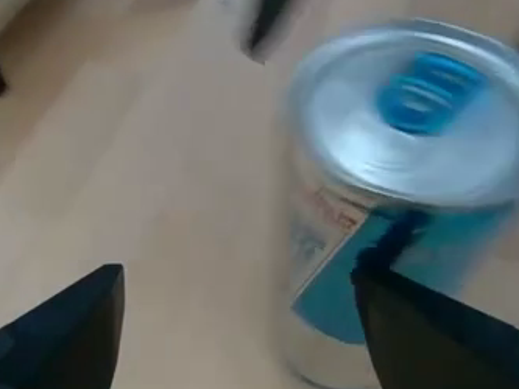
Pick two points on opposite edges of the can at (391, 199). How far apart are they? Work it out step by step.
Actual size ≈ 5.2 cm
Edges: (286, 115), (472, 264)
Apparent size = sqrt((472 - 286)^2 + (264 - 115)^2) = 238 px
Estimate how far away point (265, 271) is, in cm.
22.8
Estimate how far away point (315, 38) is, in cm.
31.8
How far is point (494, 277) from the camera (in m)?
0.214
